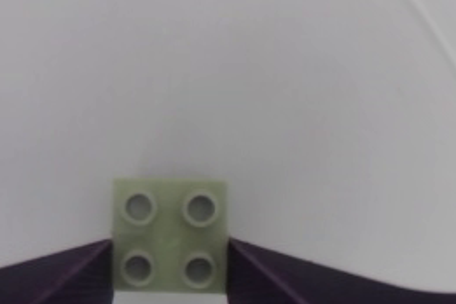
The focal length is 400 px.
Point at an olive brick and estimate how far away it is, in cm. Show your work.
Position in the image: (172, 228)
Edges: (112, 235), (228, 235)
Apparent size = 228 - 112 = 116 px
Real size: about 2.9 cm
Distance = focal length * real size / apparent size = 400 * 2.9 / 116 = 10.0 cm
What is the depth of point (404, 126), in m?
0.12
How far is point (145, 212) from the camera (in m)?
0.10
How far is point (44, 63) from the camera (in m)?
0.14
